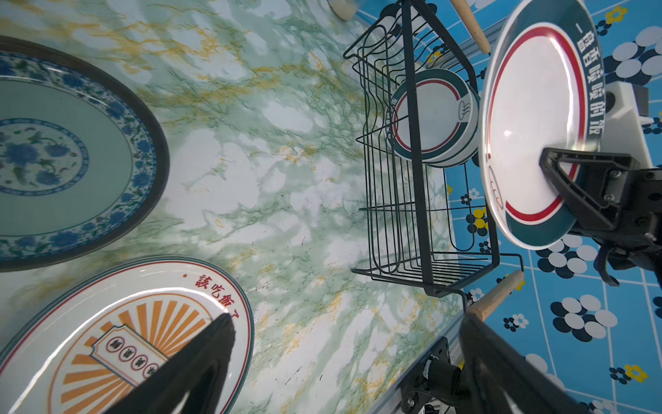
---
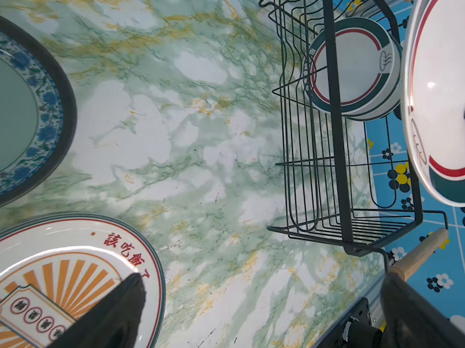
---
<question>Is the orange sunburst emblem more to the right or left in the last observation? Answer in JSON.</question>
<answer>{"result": "left"}</answer>
